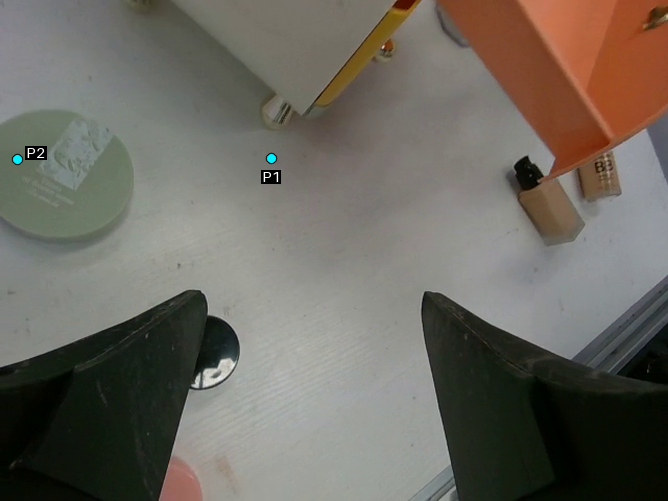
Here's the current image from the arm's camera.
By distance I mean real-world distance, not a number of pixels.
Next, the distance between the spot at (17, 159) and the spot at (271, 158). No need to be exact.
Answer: 16 centimeters
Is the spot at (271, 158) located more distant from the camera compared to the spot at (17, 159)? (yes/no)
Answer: yes
